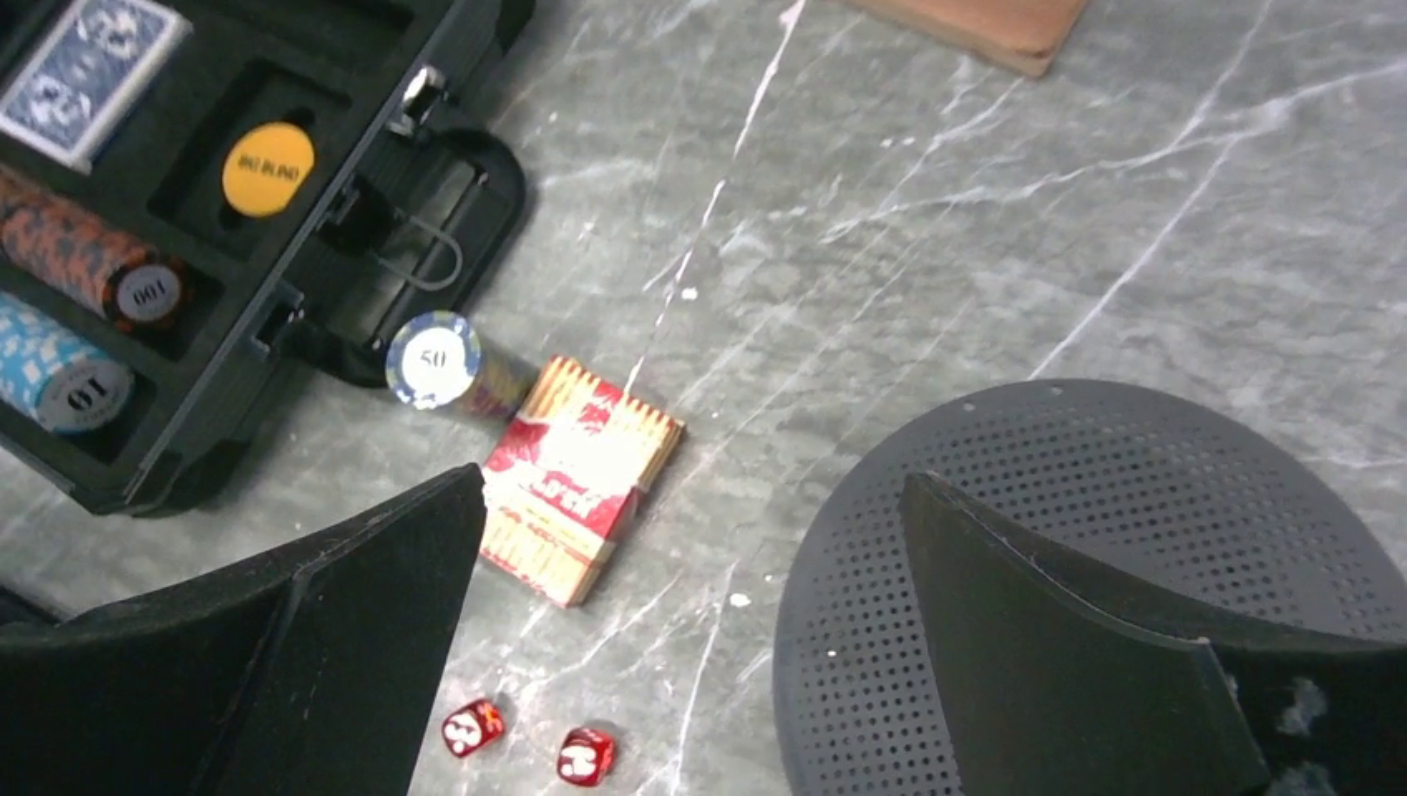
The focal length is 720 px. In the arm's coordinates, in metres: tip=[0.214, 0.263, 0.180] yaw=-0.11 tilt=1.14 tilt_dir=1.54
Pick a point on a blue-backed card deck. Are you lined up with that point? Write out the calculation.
Blue-backed card deck: pixel (100, 57)
Where the gripper would land if lowered straight down: (769, 541)
Error right in the image ≈ -0.318 m
Error up in the image ≈ 0.231 m
Image right, in the arm's axes = (cos(yaw), sin(yaw)) = (cos(-0.11), sin(-0.11)) = (0.994, -0.110)
Image up, in the arm's axes = (-sin(yaw), cos(yaw)) = (0.110, 0.994)
Move = error right * image right + error up * image up = -0.318 * (0.994, -0.110) + 0.231 * (0.110, 0.994) = (-0.291, 0.265) m
Target = tip + move = (0.214, 0.263) + (-0.291, 0.265) = (-0.077, 0.528) m
Distance to move = sqrt((-0.291)^2 + 0.265^2) = 0.394 m
Lined up (within 0.02 m)? 0.394 >= 0.02, so no
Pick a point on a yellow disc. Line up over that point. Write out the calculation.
Yellow disc: pixel (271, 158)
Where the gripper would land if lowered straight down: (769, 541)
Error right in the image ≈ -0.234 m
Error up in the image ≈ 0.181 m
Image right, in the arm's axes = (cos(yaw), sin(yaw)) = (cos(-0.11), sin(-0.11)) = (0.994, -0.110)
Image up, in the arm's axes = (-sin(yaw), cos(yaw)) = (0.110, 0.994)
Move = error right * image right + error up * image up = -0.234 * (0.994, -0.110) + 0.181 * (0.110, 0.994) = (-0.213, 0.206) m
Target = tip + move = (0.214, 0.263) + (-0.213, 0.206) = (0.001, 0.469) m
Distance to move = sqrt((-0.213)^2 + 0.206^2) = 0.296 m
Lined up already (within 0.02 m)? 0.296 >= 0.02, so no
